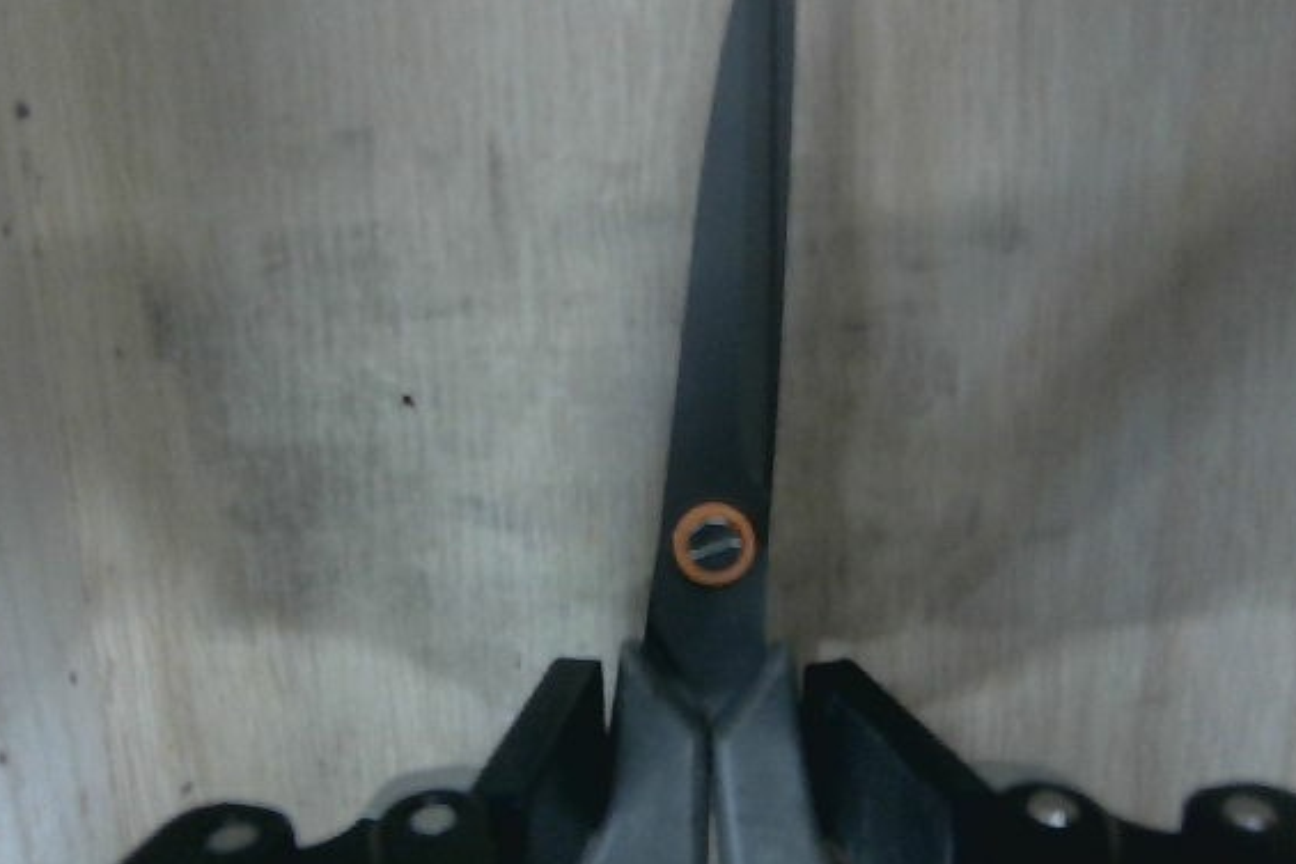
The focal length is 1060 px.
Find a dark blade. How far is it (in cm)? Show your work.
Position in the image: (705, 633)
Edges: (686, 295), (780, 300)
Apparent span = √((780 − 686)² + (300 − 295)²) = 94 px
True span ≈ 1.2 cm
Depth = focal length × true span / apparent span = 1060 × 1.2 / 94 = 13.5 cm
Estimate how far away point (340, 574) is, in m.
0.152
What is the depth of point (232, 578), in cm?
15.3
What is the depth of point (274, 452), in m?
0.150
